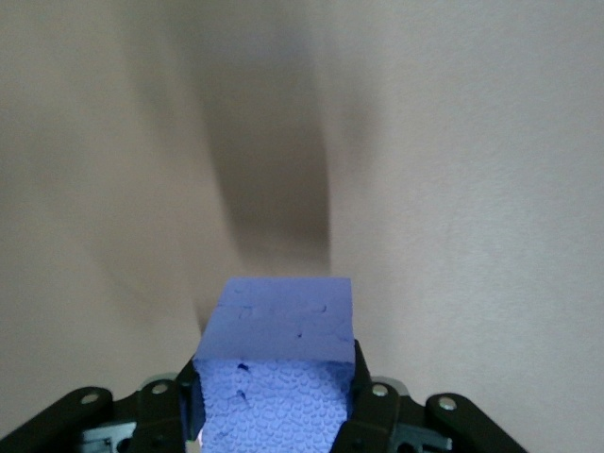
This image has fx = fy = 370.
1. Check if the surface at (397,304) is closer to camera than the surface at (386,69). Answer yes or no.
No
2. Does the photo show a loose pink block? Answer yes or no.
No
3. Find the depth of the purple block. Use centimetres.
Roughly 14 centimeters
